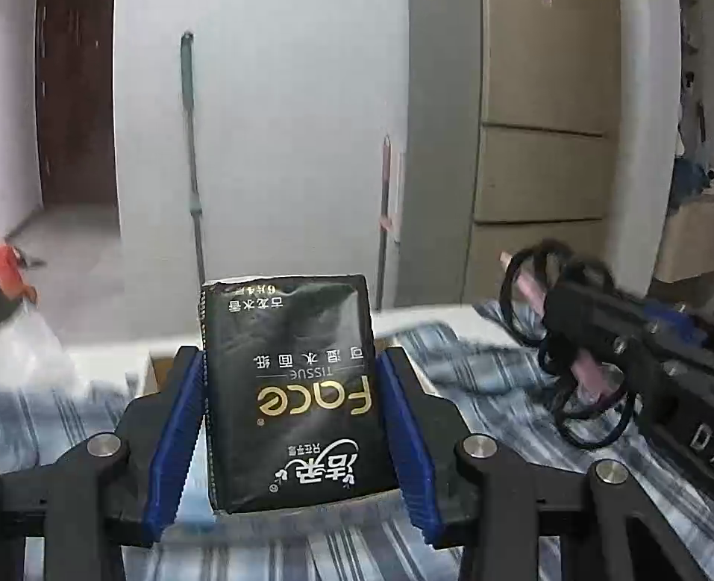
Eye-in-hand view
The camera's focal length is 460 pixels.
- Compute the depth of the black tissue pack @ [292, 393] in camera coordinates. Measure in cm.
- About 11.2 centimeters.
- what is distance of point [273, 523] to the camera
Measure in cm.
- About 26.2 centimeters.
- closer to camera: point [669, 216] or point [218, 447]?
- Point [218, 447].
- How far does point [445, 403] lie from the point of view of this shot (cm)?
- About 9.9 centimeters.
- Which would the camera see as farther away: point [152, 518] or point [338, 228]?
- Point [338, 228].
